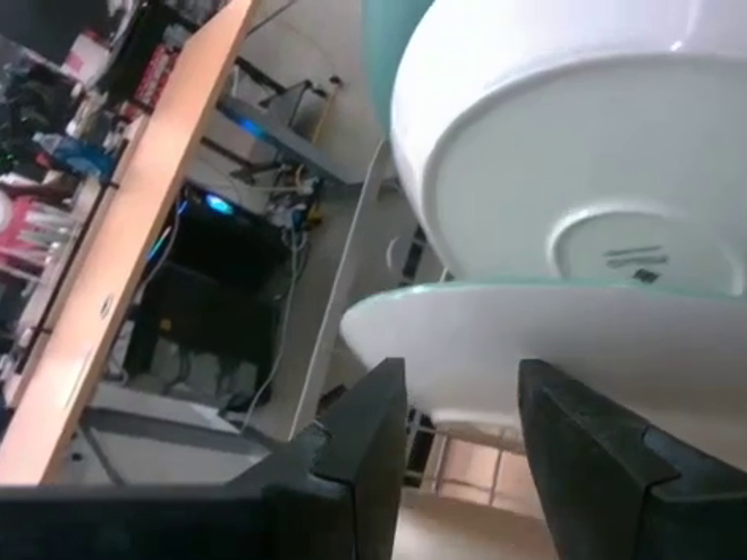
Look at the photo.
<question>How distant is the white plate near x=671, y=140 from the gripper fingertips? Tell me briefly.</question>
<answer>Close to 0.084 meters.</answer>
